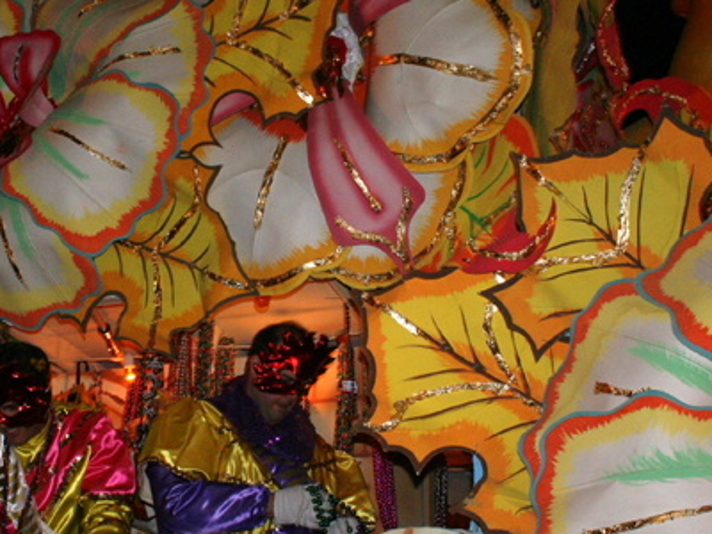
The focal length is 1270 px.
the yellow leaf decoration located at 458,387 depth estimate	3358 mm
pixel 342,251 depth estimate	3617 mm
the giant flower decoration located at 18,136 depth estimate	3966 mm
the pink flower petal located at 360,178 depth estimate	3632 mm
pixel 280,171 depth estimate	3745 mm
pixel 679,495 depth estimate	3052 mm
